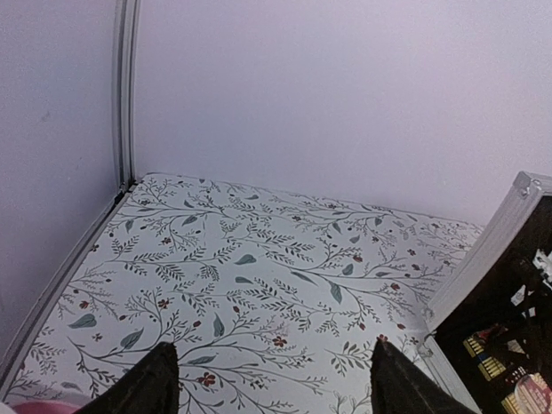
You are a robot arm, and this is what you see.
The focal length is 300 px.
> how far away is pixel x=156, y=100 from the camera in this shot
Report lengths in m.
Approximately 0.496 m.
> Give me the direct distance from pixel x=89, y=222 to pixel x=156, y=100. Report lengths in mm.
Approximately 247 mm.
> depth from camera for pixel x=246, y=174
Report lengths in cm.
Approximately 57.6 cm.
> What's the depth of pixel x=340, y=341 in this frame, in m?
Approximately 0.322 m.
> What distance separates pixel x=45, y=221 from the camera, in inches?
Approximately 13.0 in.
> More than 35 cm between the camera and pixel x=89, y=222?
Yes.
